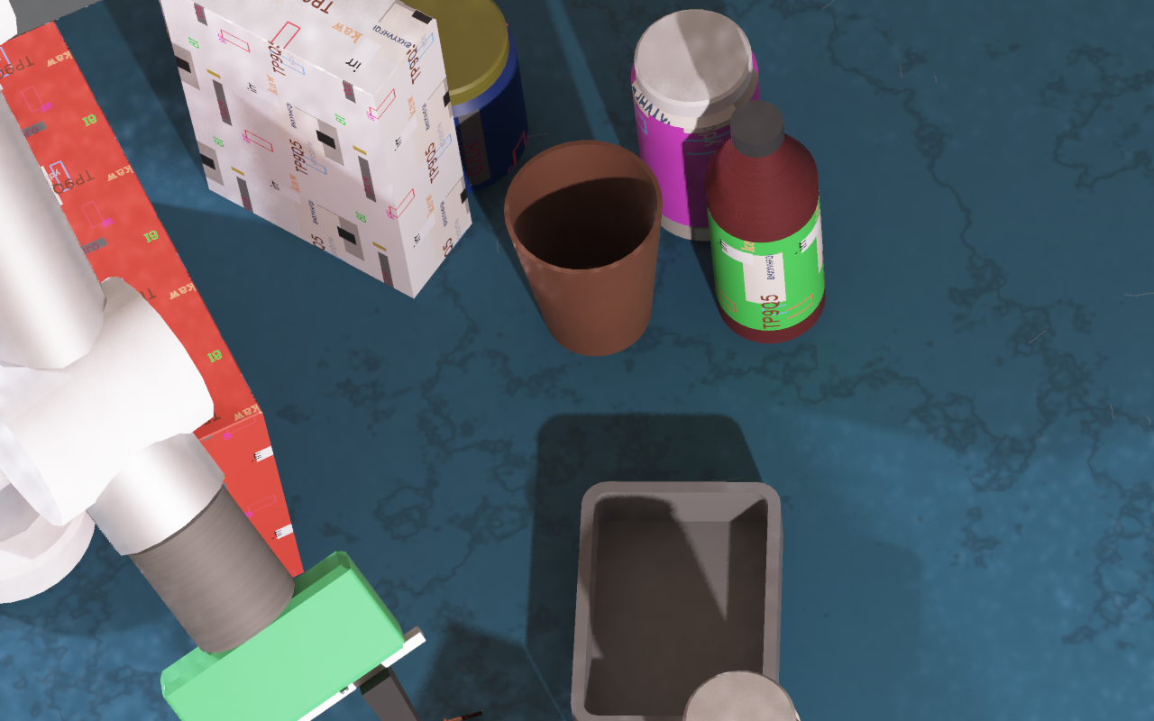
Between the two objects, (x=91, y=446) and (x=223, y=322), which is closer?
(x=91, y=446)

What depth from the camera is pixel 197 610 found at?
2.421 metres

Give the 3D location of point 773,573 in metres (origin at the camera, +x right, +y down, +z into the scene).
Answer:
(0.111, 0.120, 2.823)

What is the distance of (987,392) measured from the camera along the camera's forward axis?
2.915 m

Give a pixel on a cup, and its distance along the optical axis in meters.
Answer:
(588, 241), 2.958 meters

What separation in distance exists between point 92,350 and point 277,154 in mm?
570

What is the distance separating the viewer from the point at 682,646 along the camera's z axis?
2.842m

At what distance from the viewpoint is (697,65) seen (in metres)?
2.871

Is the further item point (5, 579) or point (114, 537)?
point (5, 579)

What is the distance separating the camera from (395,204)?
2.888m

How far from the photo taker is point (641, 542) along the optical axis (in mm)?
2878

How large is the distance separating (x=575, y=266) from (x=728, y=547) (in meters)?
0.210

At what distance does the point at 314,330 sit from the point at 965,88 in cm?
42.0

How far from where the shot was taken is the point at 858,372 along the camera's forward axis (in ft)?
9.609

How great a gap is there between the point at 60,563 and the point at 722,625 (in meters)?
0.382

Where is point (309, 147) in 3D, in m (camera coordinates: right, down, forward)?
(-0.154, -0.123, 2.896)

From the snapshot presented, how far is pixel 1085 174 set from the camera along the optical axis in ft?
9.800

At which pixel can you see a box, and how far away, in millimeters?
(328, 125), 2858 millimeters
